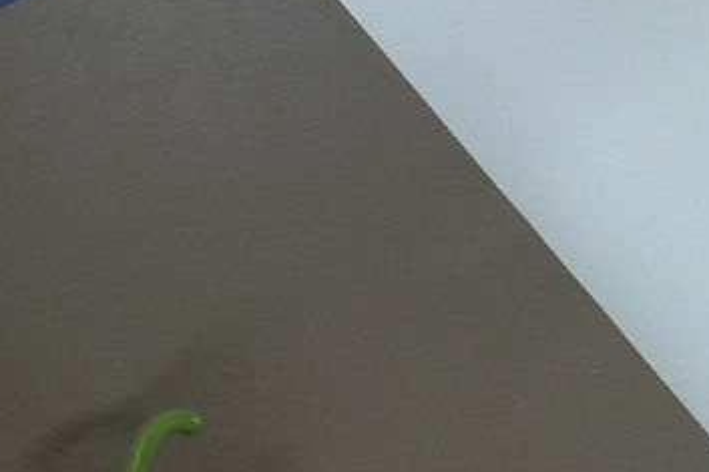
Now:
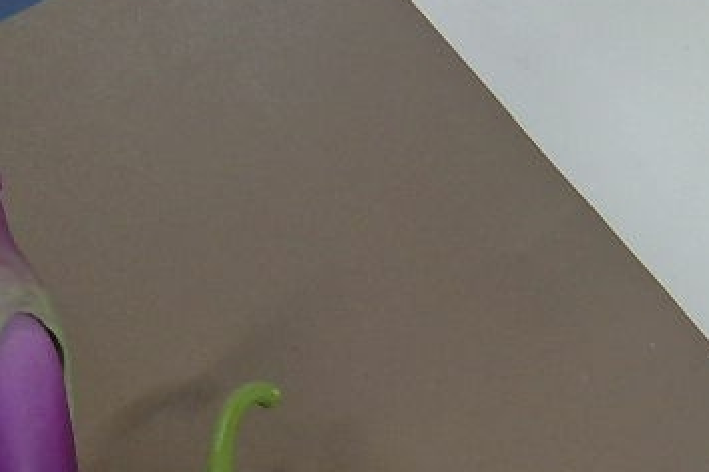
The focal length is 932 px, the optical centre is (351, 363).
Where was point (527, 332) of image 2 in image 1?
[463, 355]
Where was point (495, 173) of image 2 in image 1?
[435, 193]
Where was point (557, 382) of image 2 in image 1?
[493, 407]
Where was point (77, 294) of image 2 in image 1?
[4, 317]
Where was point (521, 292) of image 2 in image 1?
[458, 314]
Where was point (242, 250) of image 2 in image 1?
[173, 272]
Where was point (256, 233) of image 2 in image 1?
[188, 255]
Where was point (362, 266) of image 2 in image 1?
[296, 288]
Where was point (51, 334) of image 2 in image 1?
out of view
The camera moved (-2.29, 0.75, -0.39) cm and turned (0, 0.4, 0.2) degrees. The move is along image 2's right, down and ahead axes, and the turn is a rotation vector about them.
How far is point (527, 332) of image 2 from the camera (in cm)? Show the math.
Match in image 1: (463, 355)
Lens distortion: small
Corrected for the turn = (463, 355) rotated by (0, -0.4, -0.2) degrees = (456, 355)
Disparity in x = 456 - 527 = -71 px
Pixels from centre = 456 - 351 = 105 px
Depth = (focal length * move right - pixels from centre * move ahead) / disparity = (932 * (-2.29) - 105 * (-0.39)) / (-71) = (-2134.28 - (-40.95)) / (-71) = -2093.33 / (-71) = 29.5 cm
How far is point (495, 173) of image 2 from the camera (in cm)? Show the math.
Match in image 1: (435, 193)
Lens distortion: small
Corrected for the turn = (435, 193) rotated by (0, -0.4, -0.2) degrees = (428, 193)
Disparity in x = 428 - 495 = -67 px
Pixels from centre = 428 - 351 = 77 px
Depth = (focal length * move right - pixels from centre * move ahead) / disparity = (932 * (-2.29) - 77 * (-0.39)) / (-67) = (-2134.28 - (-30.03)) / (-67) = -2104.25 / (-67) = 31.4 cm
